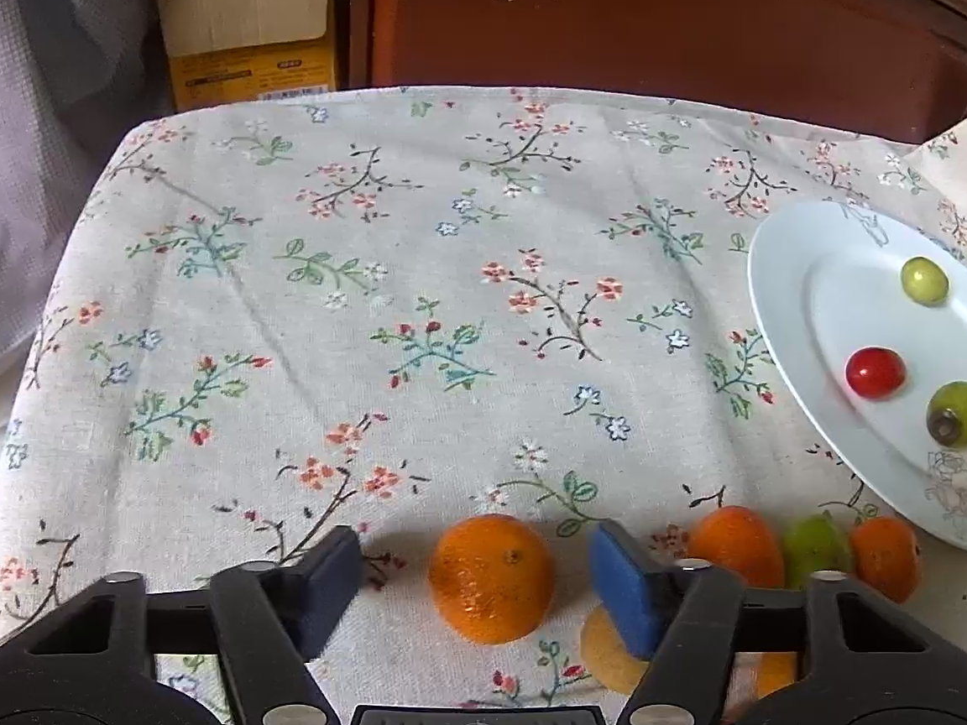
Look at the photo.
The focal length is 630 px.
- Which way should a wrist camera swing, left or right, to re-center its view from the red fruit located at (877,372) to the orange located at (489,574)? Format: JSON
- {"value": "left"}
- If a waterline drawn on the image rose steadily from its bottom edge, which of the orange located at (489,574) or the red fruit located at (877,372) would it reach last? Format: JSON
- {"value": "the red fruit"}
- Which way would a fan aimed from the orange located at (489,574) at the red fruit located at (877,372) push the air, left or right as seen by the camera? Format: JSON
- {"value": "right"}
